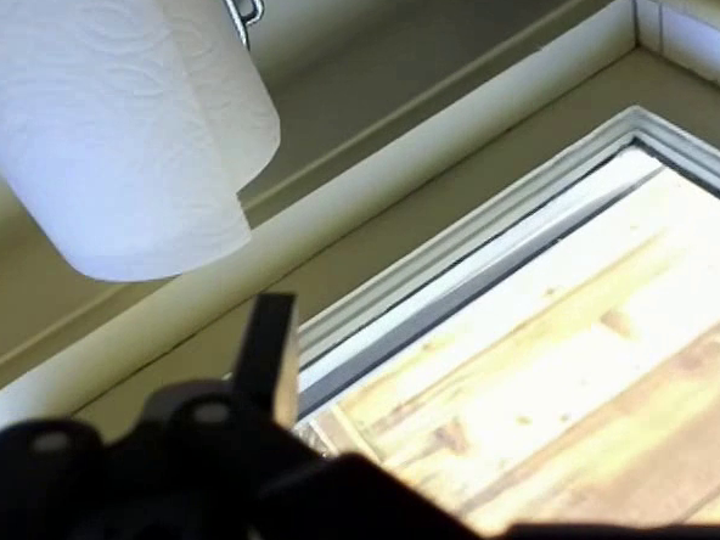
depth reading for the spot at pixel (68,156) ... 38.6 centimeters
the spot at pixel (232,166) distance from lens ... 42.5 centimeters
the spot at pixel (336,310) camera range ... 52.7 centimeters
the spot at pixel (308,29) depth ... 58.6 centimeters
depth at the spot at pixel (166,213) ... 41.5 centimeters
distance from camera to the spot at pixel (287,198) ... 53.0 centimeters
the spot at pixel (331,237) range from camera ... 55.3 centimeters
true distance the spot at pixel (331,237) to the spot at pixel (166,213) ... 15.6 centimeters
